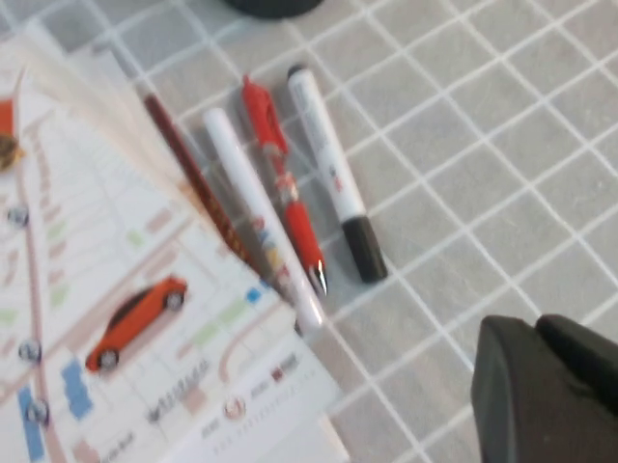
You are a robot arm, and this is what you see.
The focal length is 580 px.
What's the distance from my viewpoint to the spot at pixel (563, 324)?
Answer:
Approximately 10.8 centimeters.
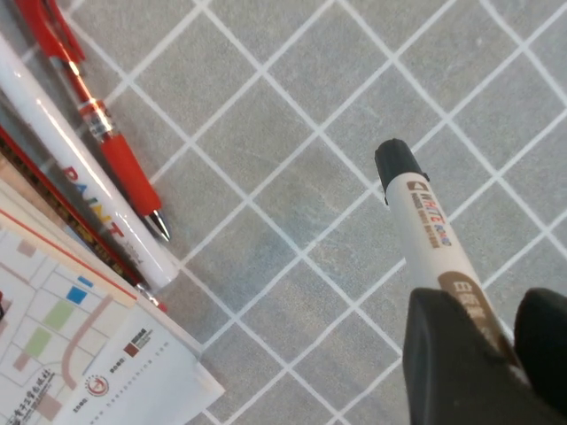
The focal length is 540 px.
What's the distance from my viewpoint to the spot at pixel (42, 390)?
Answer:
Approximately 23.5 centimeters.
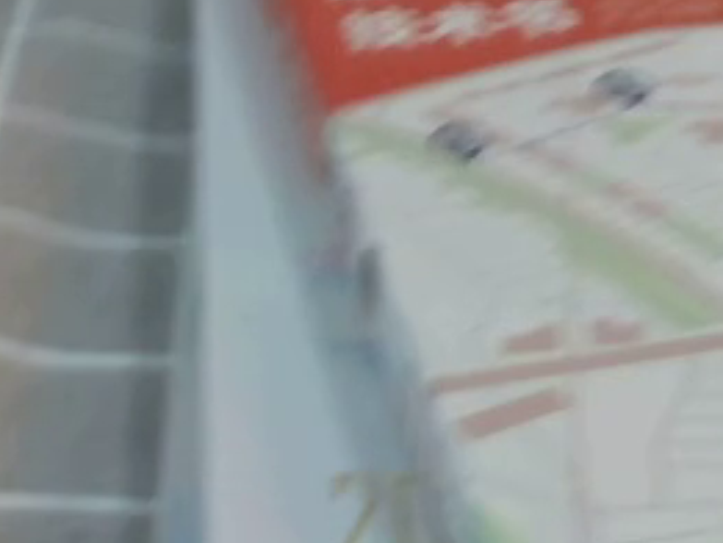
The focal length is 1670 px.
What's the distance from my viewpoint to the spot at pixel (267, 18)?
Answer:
Approximately 39.4 centimeters.
